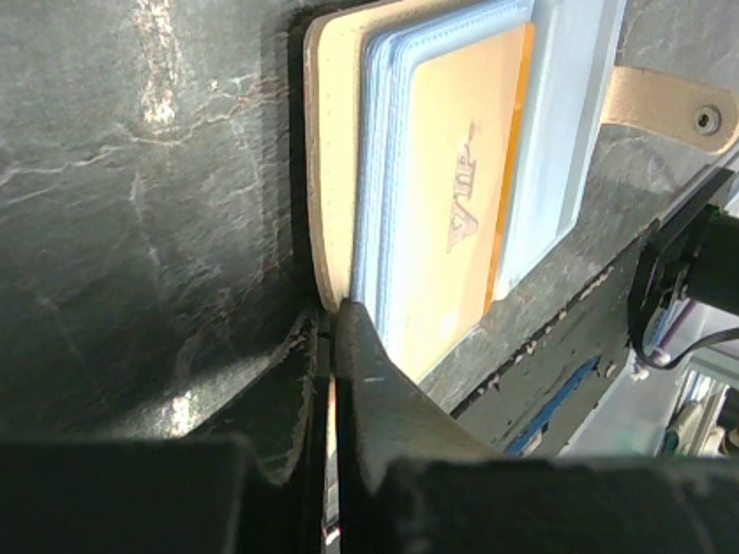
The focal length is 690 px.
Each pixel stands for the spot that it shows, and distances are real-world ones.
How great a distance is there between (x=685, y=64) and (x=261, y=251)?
11.38 inches

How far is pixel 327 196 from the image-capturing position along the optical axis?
13.1 centimetres

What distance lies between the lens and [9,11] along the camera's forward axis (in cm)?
7.7

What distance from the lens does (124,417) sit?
0.118 m

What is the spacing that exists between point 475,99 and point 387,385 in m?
0.085

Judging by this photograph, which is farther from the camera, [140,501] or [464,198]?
[464,198]

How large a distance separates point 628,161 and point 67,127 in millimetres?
282

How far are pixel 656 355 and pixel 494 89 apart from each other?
0.383 m

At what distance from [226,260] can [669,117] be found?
17.7cm

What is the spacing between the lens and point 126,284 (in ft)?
0.352

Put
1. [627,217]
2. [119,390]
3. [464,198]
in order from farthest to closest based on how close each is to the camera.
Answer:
[627,217]
[464,198]
[119,390]

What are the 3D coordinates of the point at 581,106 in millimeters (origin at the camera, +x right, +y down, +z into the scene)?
(67, -54, 219)

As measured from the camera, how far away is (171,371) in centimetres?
12.3

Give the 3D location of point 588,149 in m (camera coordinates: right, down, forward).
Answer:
(0.075, -0.044, 0.239)

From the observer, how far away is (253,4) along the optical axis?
106 mm

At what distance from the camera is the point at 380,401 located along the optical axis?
9.4 centimetres

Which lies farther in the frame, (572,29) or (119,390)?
(572,29)

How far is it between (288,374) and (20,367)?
0.038 meters

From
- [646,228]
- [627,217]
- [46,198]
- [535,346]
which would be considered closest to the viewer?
[46,198]

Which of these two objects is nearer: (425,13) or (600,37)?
(425,13)

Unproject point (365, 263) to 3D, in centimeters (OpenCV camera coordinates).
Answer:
(-0.1, -0.3, 14.6)

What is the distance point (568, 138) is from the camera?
0.221 metres

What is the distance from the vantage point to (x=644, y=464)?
3.5 centimetres
